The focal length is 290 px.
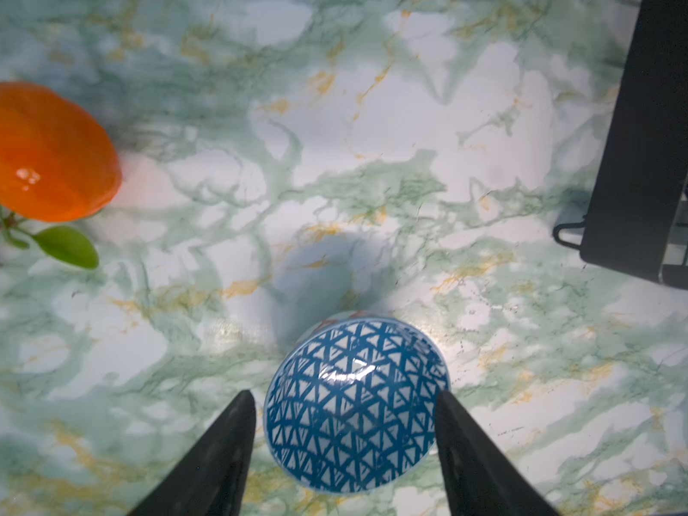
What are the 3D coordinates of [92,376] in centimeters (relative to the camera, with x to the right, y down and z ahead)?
(-17.8, 7.8, 20.5)

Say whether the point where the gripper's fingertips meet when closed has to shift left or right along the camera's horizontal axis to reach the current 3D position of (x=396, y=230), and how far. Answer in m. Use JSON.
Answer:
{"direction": "right", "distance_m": 0.042}

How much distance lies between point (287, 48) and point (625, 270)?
0.854 feet

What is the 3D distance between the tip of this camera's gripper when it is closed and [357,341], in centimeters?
13.1

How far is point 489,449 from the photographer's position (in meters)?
0.07

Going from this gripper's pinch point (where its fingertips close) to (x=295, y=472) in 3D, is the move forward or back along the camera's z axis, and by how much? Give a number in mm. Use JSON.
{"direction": "forward", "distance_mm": 91}

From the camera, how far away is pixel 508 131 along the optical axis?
0.715 ft

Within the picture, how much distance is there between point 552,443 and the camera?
0.31m

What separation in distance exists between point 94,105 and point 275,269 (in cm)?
14.5

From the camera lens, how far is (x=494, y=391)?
0.28 m

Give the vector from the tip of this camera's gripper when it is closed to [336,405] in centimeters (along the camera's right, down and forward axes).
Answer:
(-0.4, 6.2, 13.5)

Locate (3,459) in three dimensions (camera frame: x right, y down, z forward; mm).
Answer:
(-243, 133, 209)

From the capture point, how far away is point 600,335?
28.5 cm

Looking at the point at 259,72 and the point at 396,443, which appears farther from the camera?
the point at 396,443

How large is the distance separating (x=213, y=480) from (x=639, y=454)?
47.5 centimetres

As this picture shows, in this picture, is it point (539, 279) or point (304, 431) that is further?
point (539, 279)

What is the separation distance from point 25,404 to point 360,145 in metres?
0.29

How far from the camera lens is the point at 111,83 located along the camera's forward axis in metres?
0.17

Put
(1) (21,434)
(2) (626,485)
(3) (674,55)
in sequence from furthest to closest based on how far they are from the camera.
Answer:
(2) (626,485) → (1) (21,434) → (3) (674,55)

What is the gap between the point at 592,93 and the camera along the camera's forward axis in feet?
0.73

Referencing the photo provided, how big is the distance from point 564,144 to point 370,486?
27.9 cm

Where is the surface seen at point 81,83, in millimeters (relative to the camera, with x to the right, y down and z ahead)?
(-156, -97, 164)

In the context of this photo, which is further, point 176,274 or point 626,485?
point 626,485

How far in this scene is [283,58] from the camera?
0.588ft

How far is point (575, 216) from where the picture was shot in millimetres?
247

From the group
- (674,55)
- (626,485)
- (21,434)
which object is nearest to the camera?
(674,55)

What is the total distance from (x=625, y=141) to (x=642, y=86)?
0.03m
